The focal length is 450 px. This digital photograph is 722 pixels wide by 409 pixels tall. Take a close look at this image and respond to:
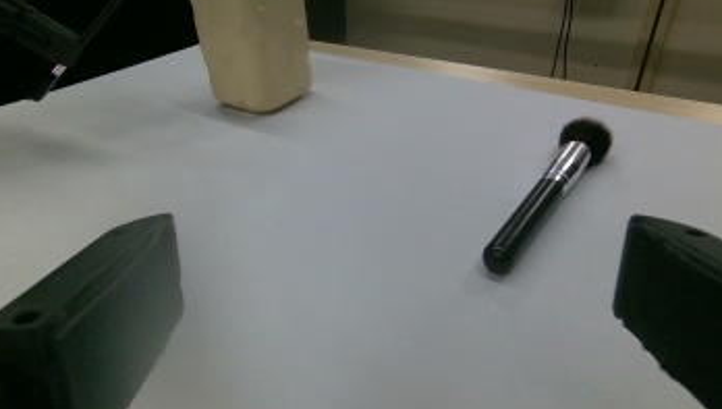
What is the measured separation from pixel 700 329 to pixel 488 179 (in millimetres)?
243

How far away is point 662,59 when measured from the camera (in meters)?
1.27

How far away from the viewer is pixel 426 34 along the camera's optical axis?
159.2 centimetres

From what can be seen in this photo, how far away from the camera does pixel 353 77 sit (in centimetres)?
49.2

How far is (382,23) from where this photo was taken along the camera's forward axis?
1.67 meters

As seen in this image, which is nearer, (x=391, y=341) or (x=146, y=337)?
(x=146, y=337)

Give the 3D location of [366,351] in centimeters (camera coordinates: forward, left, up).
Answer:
(20.1, -0.2, -6.6)

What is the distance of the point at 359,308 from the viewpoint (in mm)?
223

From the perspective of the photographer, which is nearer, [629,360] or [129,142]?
[629,360]

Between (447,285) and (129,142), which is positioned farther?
(129,142)

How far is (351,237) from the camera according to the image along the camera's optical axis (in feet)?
0.88

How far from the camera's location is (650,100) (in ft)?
1.47

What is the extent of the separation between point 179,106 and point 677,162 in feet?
1.43

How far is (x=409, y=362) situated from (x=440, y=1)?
1.53 m

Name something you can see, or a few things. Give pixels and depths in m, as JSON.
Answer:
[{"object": "brush", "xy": [544, 194], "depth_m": 0.265}, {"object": "cup", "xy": [252, 42], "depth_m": 0.380}]

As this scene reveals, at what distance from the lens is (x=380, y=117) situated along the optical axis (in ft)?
1.33

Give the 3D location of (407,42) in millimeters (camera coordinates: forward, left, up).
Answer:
(1650, -172, 596)

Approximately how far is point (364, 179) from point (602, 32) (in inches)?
51.25
